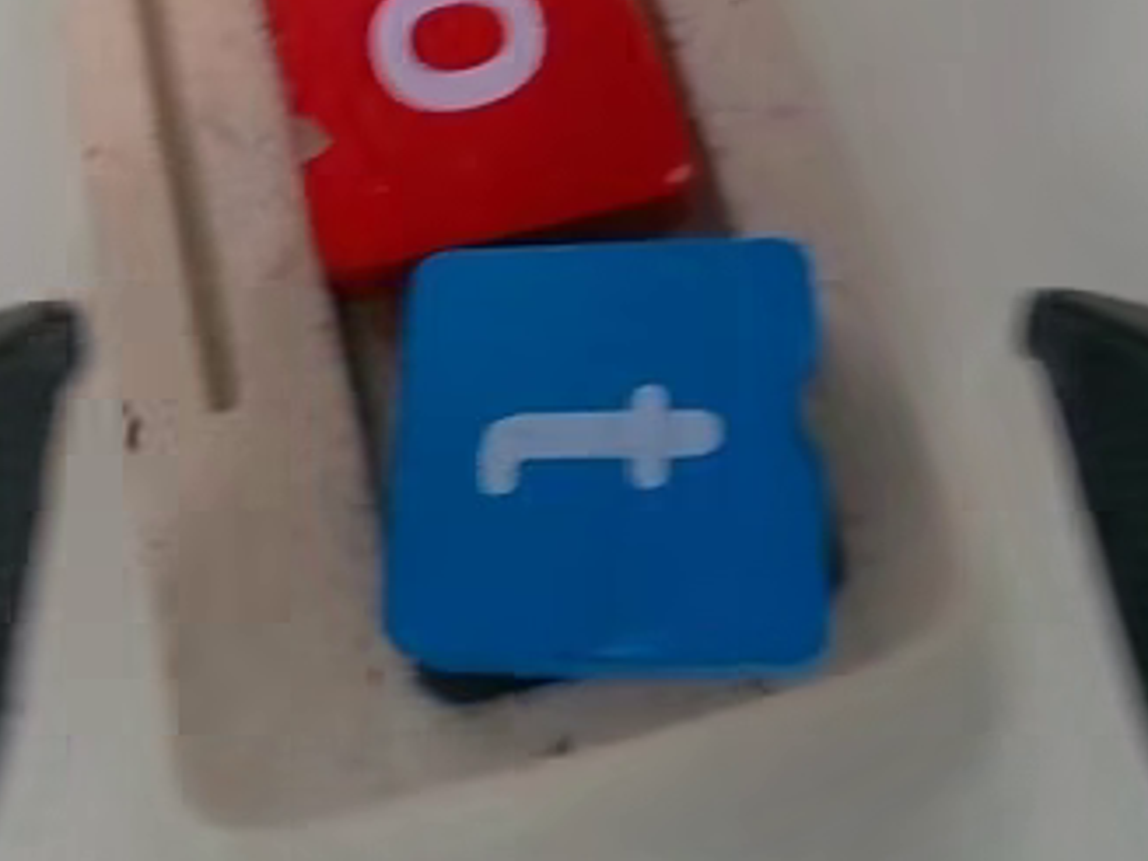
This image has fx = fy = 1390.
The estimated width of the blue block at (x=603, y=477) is 3 centimetres.
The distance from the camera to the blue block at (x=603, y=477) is 10 centimetres.
